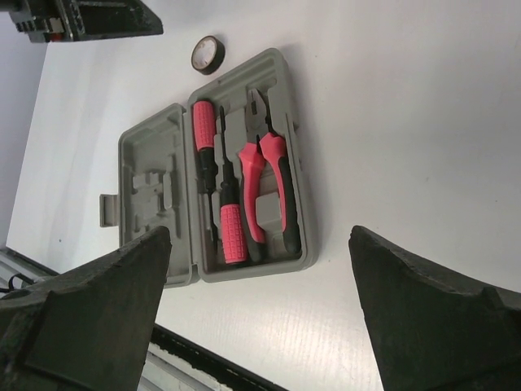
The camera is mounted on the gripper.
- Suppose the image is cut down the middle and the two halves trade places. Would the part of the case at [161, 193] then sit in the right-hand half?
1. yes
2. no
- 1
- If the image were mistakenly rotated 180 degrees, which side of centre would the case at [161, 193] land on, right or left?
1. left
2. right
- 2
